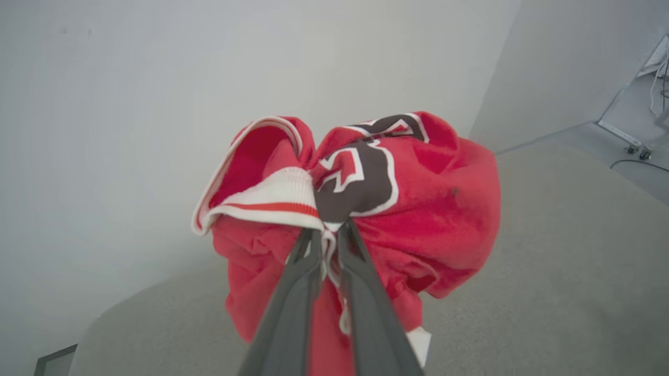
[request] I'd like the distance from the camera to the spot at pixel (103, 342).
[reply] About 0.352 metres.
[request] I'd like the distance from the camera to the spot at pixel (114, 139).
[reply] About 0.372 metres.
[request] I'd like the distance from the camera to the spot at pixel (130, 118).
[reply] About 0.363 metres.
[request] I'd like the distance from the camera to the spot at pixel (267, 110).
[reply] About 0.437 metres.
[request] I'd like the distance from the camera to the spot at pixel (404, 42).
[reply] About 0.450 metres.
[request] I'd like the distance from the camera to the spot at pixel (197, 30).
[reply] About 0.327 metres.
